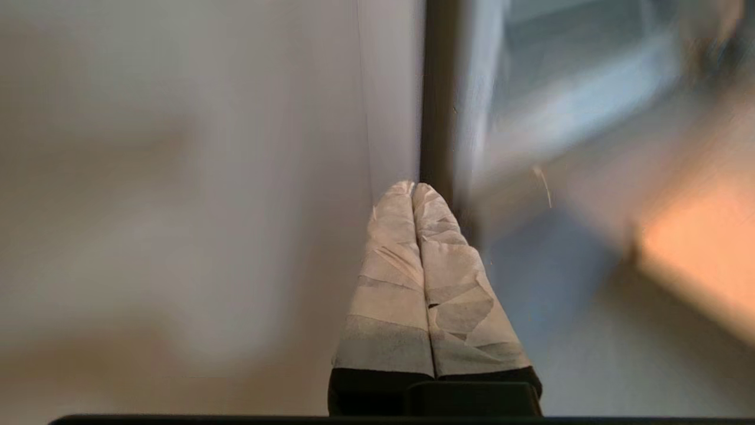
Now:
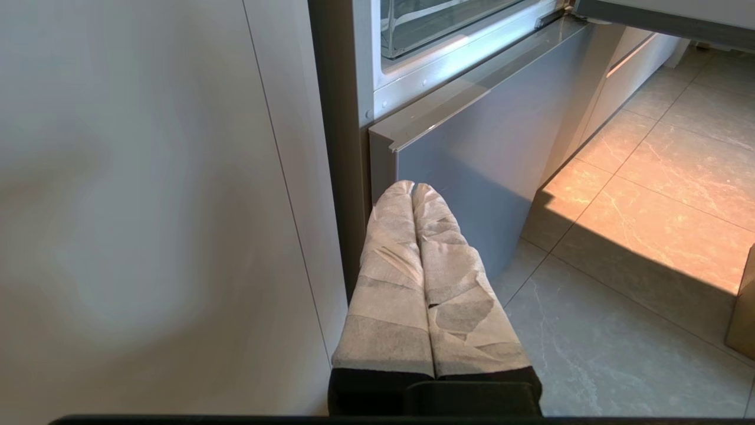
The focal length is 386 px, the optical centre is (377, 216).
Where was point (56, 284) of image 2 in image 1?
[178, 335]
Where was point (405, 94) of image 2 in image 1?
[497, 156]
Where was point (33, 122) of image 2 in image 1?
[174, 218]
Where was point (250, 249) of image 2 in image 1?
[334, 299]
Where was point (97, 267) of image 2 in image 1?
[209, 320]
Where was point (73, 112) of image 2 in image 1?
[204, 207]
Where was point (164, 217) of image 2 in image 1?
[265, 279]
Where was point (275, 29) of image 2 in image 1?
[377, 117]
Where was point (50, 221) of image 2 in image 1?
[178, 289]
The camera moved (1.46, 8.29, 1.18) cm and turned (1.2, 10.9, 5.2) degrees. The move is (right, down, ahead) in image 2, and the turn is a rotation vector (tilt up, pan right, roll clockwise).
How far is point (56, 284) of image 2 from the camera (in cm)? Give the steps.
Same point in image 1: (178, 335)
Lens distortion: small
Corrected for the turn = (178, 335) rotated by (-1.2, -10.9, -5.2) degrees = (86, 383)
Shift in y = 383 - 284 = 99 px
Pixels from centre = 383 - 216 = 167 px
Depth = (focal length * move down - pixels from centre * move ahead) / shift = (386 * 8.29 - 167 * 1.18) / 99 = (3199.94 - 197.06) / 99 = 3002.88 / 99 = 30.3 cm
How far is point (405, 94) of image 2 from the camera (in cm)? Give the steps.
Same point in image 1: (497, 156)
Lens distortion: small
Corrected for the turn = (497, 156) rotated by (-1.2, -10.9, -5.2) degrees = (415, 159)
Shift in y = 159 - 94 = 65 px
Pixels from centre = 159 - 216 = -57 px
Depth = (focal length * move down - pixels from centre * move ahead) / shift = (386 * 8.29 - (-57) * 1.18) / 65 = (3199.94 - (-67.26)) / 65 = 3267.2 / 65 = 50.3 cm
